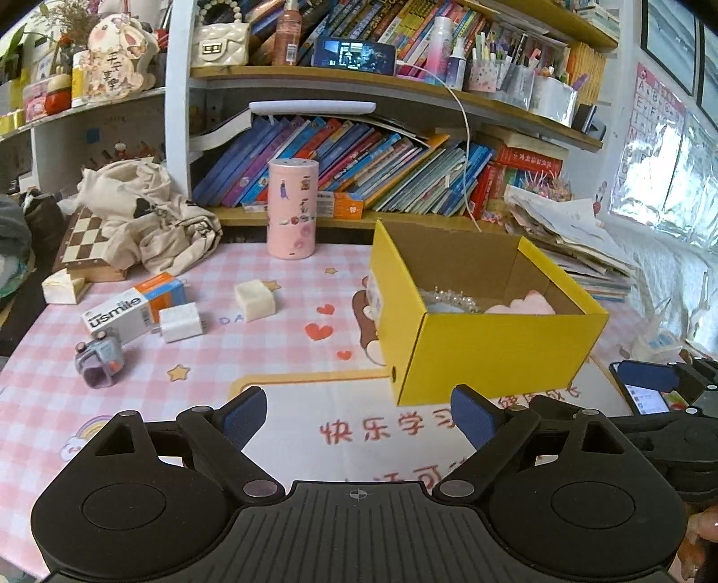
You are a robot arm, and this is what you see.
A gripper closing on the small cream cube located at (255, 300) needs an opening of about 5 centimetres.
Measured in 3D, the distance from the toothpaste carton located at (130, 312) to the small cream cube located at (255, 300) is 16 centimetres.
